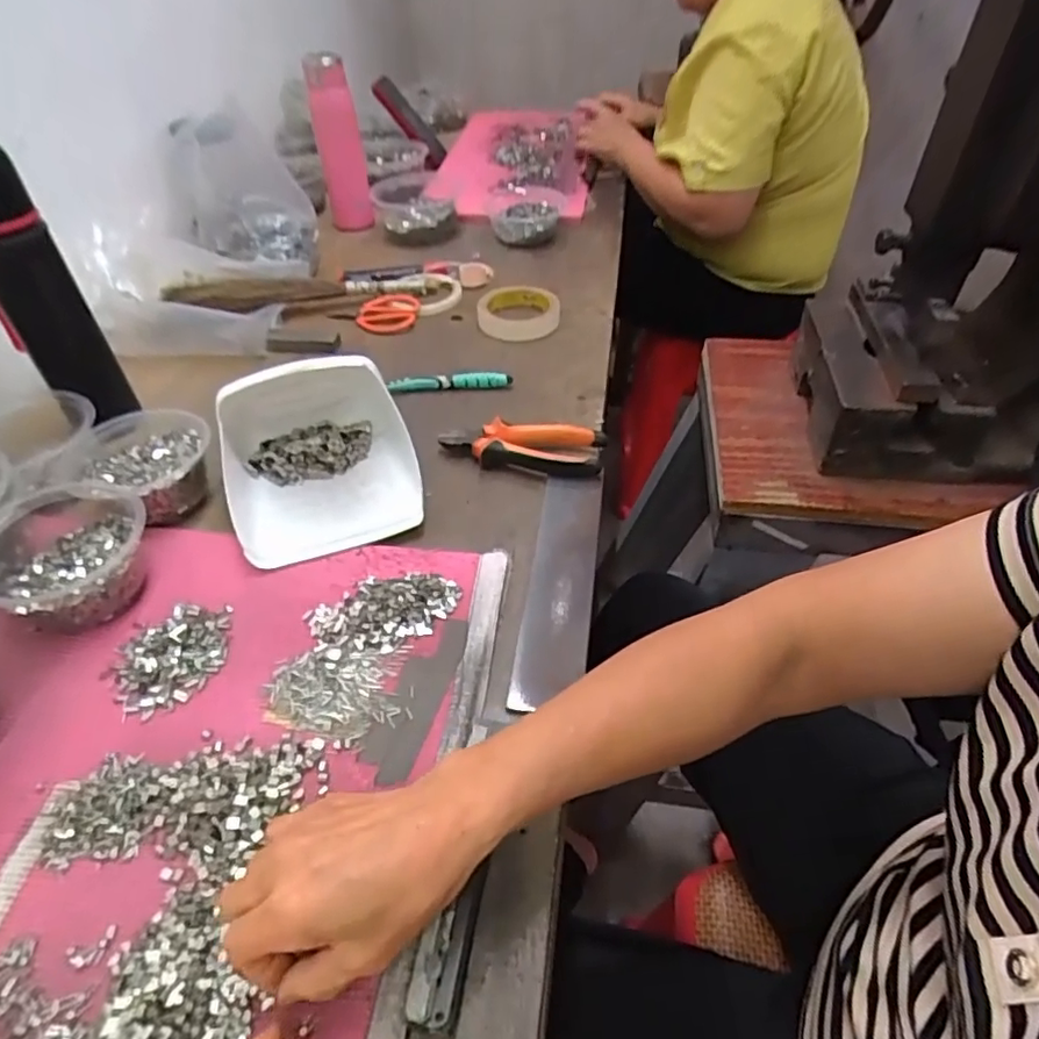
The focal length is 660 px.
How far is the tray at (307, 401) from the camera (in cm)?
56.3
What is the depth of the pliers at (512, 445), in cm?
61.0
